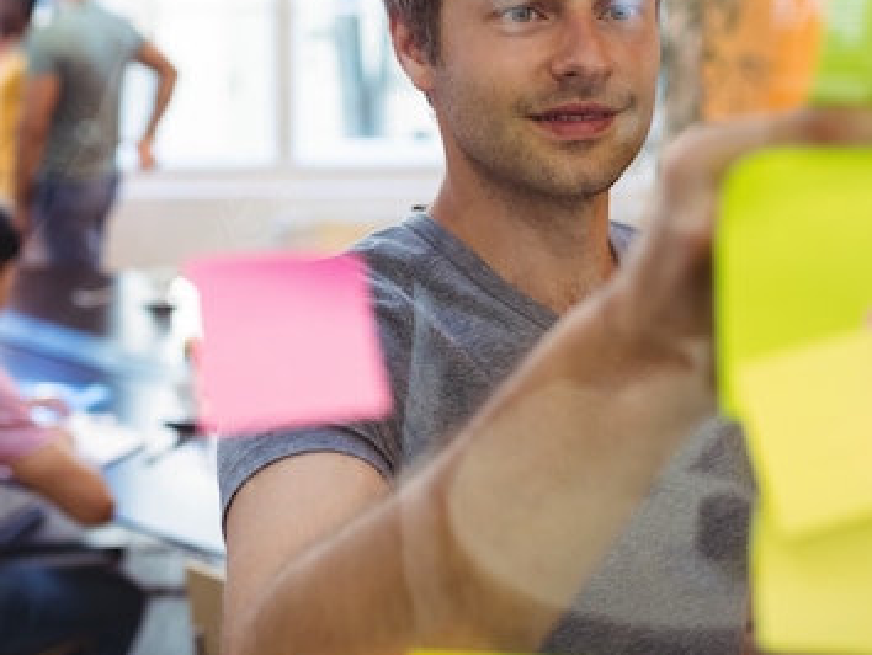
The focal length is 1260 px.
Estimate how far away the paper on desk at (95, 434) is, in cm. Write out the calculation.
Edge pixels: (36, 407), (125, 458)
True size ≈ 14.1 cm
Size in pixels = √((125 - 36)² + (458 - 407)²) = 103 px
Depth = focal length × true size / size in pixels = 1260 × 14.1 / 103 = 172.5 cm
